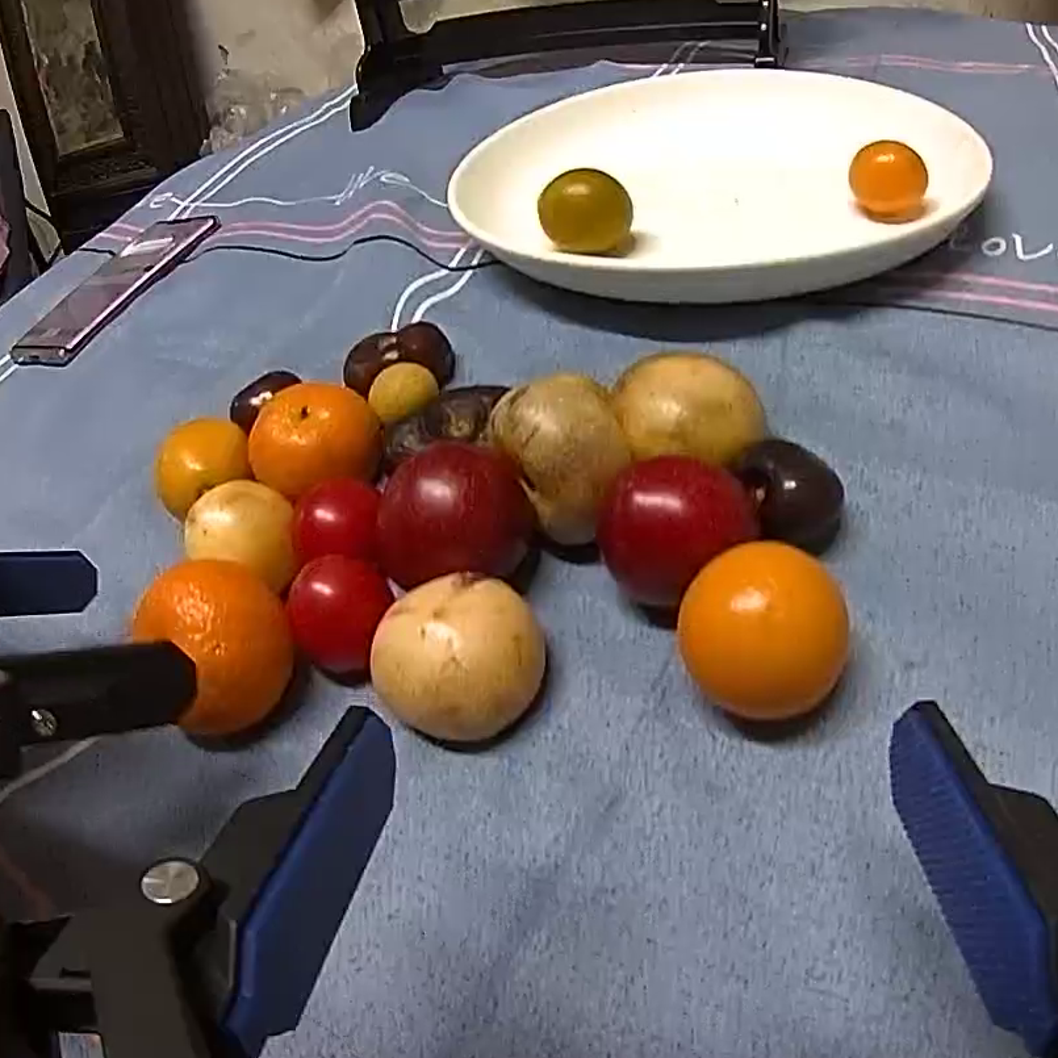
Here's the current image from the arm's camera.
Query: Is the smooth orange fruit at 764,618 more than 2cm in width? Answer yes or no.
Result: Yes
Query: What's the z-distance of the white plate from the camera? In centimeters, please.
Result: 39.9
Query: Camera distance of the round orange at 216,611? In centimeters, please.
Result: 17.3
